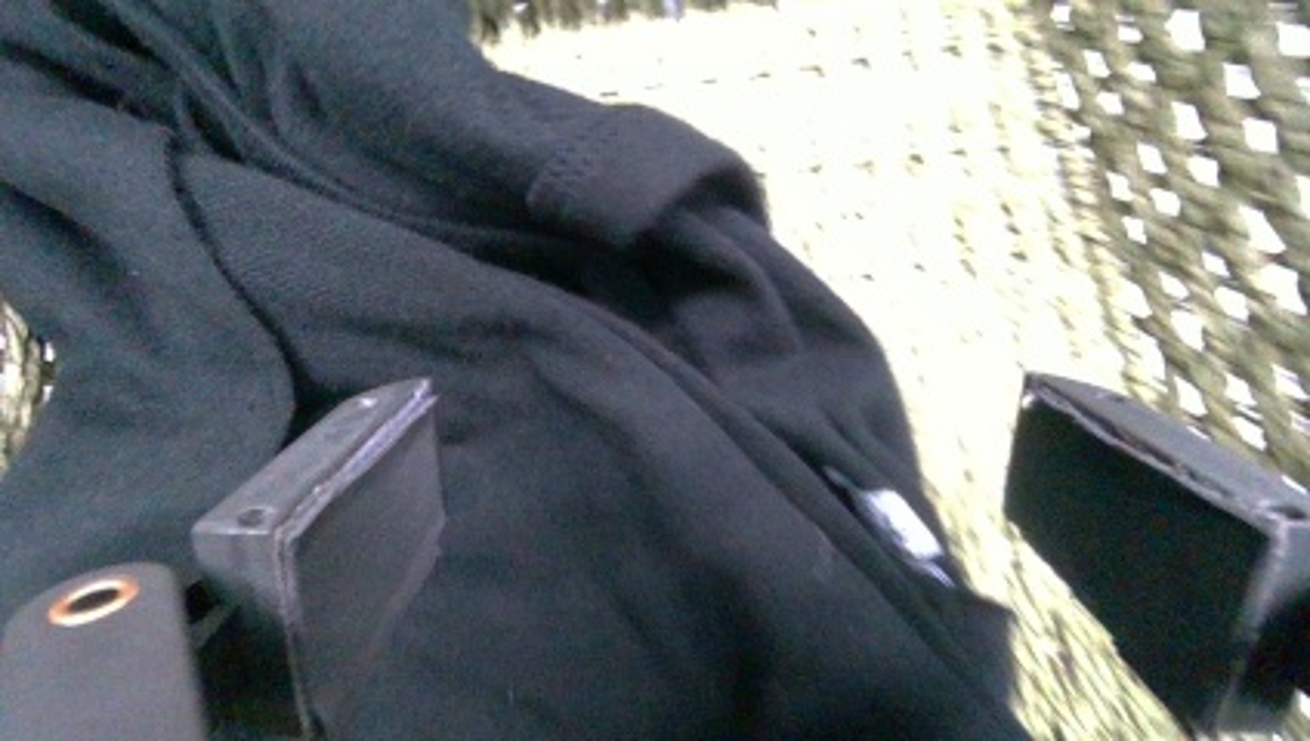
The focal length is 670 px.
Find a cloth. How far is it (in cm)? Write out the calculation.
Pixel: (511, 464)
Edges: (60, 370), (888, 370)
Size in the image = 888 − 60 = 828 px
Real size ≈ 16.8 cm
Distance from the camera = focal length × real size ÷ size in the image = 670 × 16.8 ÷ 828 = 13.6 cm
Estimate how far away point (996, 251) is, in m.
0.17
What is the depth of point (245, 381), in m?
0.12
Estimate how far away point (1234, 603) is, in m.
0.06
